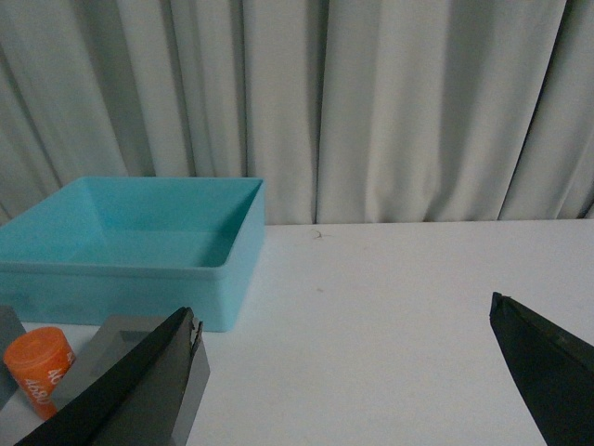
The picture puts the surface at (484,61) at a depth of 20 inches.
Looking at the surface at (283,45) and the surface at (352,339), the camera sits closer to the surface at (352,339).
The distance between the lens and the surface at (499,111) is 21 inches.
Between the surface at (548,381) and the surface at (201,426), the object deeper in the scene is the surface at (201,426).
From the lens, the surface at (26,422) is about 14 inches away.
